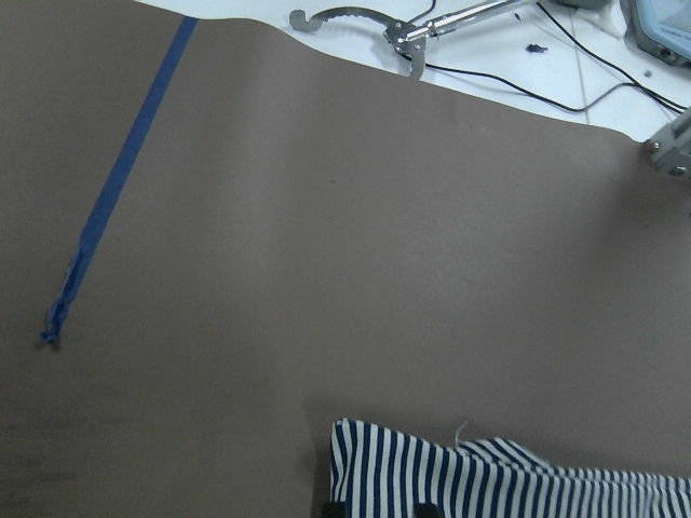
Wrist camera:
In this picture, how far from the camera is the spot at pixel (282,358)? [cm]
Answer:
24.8 cm
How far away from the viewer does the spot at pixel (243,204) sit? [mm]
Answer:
287 mm
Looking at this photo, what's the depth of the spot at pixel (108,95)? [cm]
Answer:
30.6 cm
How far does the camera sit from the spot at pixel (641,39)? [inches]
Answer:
25.3 in
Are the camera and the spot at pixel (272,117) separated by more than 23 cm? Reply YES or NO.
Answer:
YES
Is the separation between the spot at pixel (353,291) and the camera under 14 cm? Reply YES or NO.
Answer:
NO
